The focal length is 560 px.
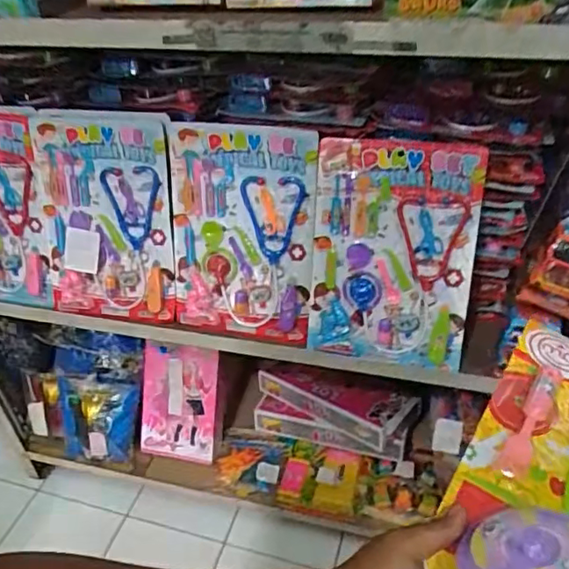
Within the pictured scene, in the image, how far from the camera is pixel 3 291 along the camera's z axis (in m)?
1.316

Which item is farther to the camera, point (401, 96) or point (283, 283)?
point (283, 283)

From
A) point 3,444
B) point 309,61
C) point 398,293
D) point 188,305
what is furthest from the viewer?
point 3,444

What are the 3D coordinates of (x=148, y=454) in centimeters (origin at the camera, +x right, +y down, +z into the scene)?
(-38.1, 47.7, 157.9)

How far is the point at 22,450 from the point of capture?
1715 mm

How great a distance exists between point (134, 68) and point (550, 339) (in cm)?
96.4

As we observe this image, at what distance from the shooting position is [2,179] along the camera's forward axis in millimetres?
1261

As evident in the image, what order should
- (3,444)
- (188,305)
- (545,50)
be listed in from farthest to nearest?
(3,444) > (188,305) > (545,50)

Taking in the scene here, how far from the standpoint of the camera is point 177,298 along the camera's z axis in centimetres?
116.7

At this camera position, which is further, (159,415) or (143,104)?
(159,415)

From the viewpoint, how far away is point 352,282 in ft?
3.347

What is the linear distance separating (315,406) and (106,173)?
80.7 centimetres

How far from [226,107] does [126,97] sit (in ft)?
0.700

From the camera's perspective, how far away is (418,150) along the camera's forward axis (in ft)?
3.102

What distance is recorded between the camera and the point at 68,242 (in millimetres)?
1221

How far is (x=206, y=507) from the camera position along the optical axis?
151.2 centimetres

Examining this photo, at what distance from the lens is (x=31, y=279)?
1.281 m

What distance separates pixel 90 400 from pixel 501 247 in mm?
1156

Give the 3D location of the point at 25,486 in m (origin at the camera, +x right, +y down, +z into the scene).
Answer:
(-0.794, 0.621, 1.727)

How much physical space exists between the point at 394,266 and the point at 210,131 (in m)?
0.433

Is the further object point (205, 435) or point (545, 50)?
point (205, 435)

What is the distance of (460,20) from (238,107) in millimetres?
497

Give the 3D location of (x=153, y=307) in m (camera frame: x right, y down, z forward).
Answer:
(-0.278, 0.049, 1.191)
